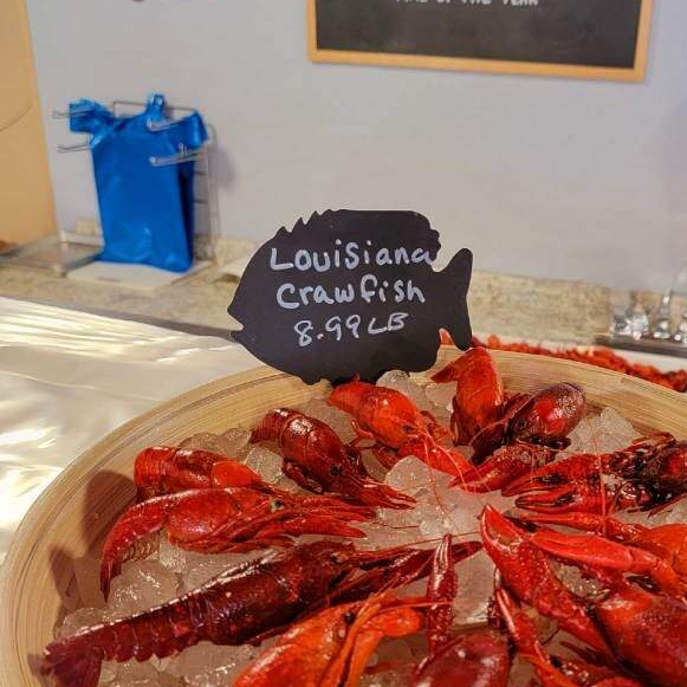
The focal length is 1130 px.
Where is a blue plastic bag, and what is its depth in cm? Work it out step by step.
Location: (142, 182)
Edges: (128, 116), (164, 270)
Span in pixels = √((164 − 128)² + (270 − 116)²) = 158 px
Actual span ≈ 40.7 cm
Distance = focal length × actual span / span in pixels = 1130 × 40.7 / 158 = 291.1 cm
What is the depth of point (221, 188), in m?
2.935
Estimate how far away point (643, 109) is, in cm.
253.7
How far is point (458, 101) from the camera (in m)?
2.654
